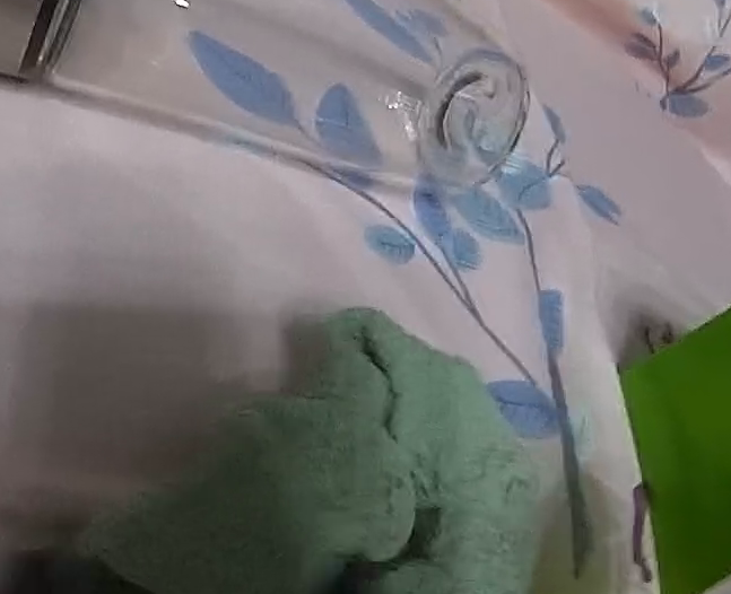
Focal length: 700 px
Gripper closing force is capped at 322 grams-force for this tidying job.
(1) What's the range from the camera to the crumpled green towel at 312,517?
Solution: 113 mm.
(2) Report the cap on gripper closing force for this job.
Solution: The gripper closing force is capped at 322 grams-force.
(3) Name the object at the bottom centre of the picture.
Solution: a crumpled green cloth
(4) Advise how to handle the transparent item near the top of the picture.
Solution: grip it gently and avoid knocking it
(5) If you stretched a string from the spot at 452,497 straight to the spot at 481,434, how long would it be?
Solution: 18 mm.
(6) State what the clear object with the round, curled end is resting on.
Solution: the leaf-patterned cloth
